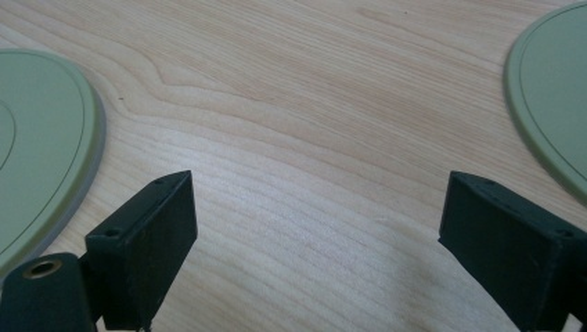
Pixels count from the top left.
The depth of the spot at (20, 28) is 0.208 meters.
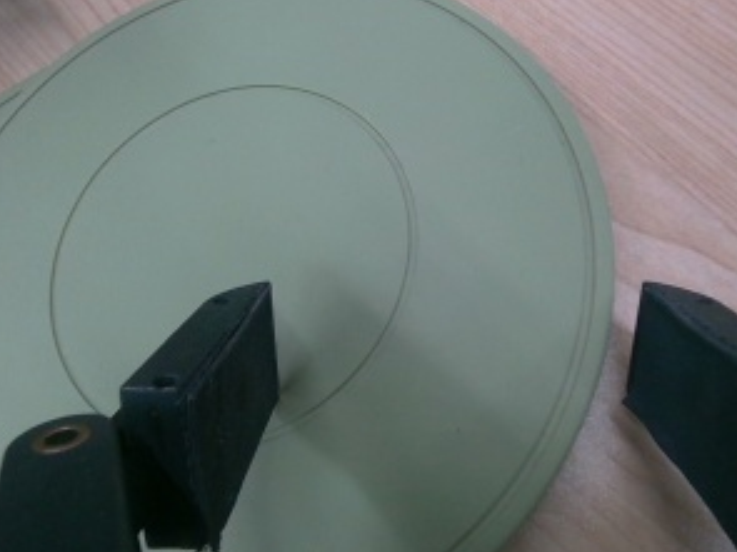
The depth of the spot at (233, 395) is 0.076 meters.
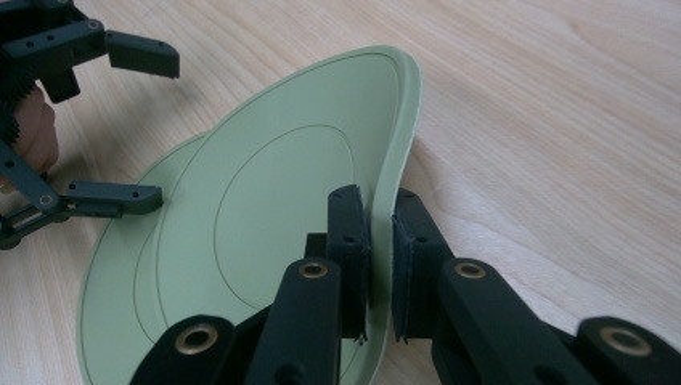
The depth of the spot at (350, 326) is 0.079 meters.
